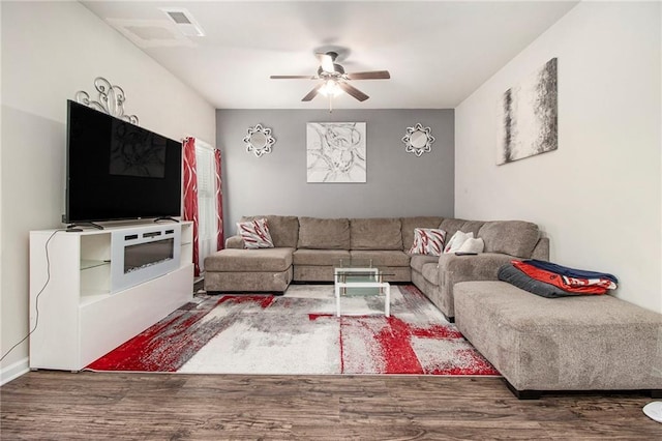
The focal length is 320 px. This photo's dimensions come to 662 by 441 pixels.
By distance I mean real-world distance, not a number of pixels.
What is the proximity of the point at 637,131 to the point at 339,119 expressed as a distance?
3.81 m

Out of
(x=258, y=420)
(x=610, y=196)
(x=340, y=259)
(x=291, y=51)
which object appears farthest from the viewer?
(x=340, y=259)

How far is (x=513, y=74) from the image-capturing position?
343cm

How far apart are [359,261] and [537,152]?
225 centimetres

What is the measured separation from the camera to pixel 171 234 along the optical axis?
313 cm

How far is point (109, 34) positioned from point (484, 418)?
3900 mm

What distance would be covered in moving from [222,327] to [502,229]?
9.12ft

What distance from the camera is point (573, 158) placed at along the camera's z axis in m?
2.58

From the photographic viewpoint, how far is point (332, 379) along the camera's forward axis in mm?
1958

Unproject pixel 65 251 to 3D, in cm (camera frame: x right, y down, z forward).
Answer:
(-167, 19, 204)

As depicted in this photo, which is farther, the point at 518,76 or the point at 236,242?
the point at 236,242

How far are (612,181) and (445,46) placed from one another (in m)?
1.85

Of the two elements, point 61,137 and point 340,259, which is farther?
point 340,259

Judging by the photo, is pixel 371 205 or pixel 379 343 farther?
pixel 371 205

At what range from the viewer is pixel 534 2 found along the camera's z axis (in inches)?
96.3

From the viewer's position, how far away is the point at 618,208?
2.17 meters

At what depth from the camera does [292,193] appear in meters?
5.28

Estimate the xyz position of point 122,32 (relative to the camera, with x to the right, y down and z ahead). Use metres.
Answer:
(-1.87, -1.68, 2.91)

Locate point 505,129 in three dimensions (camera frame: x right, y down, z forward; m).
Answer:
(1.93, -1.00, 3.59)

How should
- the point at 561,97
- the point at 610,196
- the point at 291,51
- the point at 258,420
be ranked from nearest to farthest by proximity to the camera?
the point at 258,420 → the point at 610,196 → the point at 561,97 → the point at 291,51

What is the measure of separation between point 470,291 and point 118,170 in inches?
113

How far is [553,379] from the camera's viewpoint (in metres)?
1.72

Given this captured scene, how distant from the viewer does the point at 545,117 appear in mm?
2887
